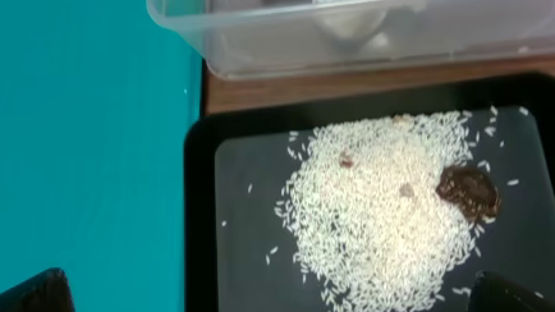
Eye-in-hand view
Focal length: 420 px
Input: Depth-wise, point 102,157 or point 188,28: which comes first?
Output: Point 188,28.
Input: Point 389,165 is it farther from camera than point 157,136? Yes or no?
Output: No.
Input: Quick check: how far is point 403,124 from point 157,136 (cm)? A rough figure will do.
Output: 21 centimeters.
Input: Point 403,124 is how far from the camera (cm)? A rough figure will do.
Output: 32 centimeters.
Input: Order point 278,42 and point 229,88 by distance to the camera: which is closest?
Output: Point 278,42.
